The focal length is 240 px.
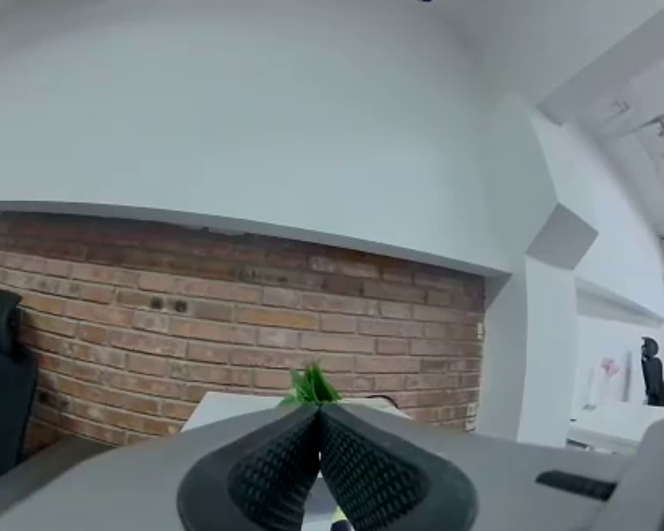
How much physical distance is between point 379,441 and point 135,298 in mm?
734

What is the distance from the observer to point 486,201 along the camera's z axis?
806mm

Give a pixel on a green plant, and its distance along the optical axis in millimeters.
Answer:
(313, 384), 357 millimeters

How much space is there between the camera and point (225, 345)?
1.954 feet

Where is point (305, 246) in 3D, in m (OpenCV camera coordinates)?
(-0.079, -0.056, 0.718)

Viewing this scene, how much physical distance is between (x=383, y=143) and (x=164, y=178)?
2.052ft

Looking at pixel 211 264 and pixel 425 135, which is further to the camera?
pixel 425 135

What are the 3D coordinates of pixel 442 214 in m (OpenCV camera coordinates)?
(0.344, -0.162, 0.725)

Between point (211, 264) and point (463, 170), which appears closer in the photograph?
point (211, 264)

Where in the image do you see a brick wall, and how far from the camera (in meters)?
(123, 345), 0.513 meters

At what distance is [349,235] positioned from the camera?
619mm

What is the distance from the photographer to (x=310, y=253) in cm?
71.9

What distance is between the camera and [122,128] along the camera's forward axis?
0.51 metres

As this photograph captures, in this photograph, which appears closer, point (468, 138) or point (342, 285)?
point (342, 285)

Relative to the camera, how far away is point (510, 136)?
0.82 metres

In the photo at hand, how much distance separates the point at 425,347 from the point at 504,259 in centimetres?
42.1

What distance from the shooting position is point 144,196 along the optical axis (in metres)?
0.50

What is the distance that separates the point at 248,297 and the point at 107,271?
16.75 inches

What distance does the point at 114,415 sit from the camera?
1.495ft
